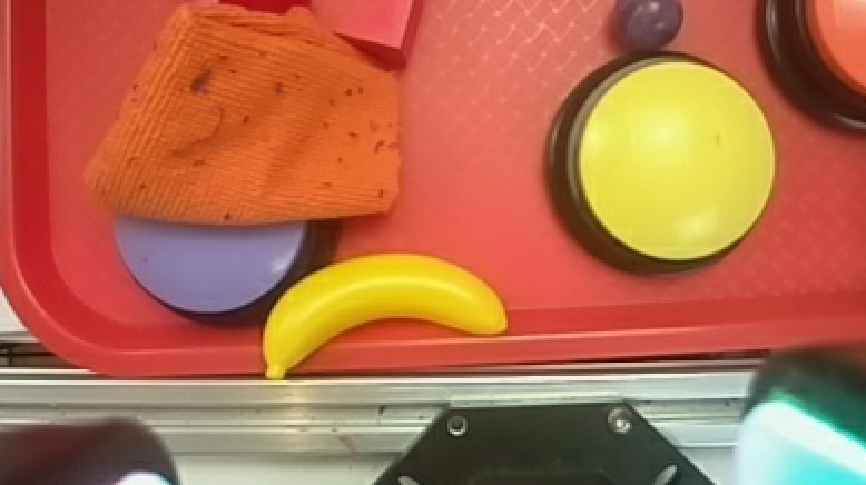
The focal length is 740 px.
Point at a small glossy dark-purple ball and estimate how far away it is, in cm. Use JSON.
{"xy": [646, 14], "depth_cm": 26.8}
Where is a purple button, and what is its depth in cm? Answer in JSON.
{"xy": [208, 263], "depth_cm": 26.0}
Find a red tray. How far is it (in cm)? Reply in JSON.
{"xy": [466, 172], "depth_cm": 29.0}
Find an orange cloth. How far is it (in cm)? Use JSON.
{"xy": [252, 116], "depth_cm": 22.5}
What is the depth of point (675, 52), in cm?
27.8
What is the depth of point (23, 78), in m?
0.284
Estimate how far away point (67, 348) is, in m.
0.278
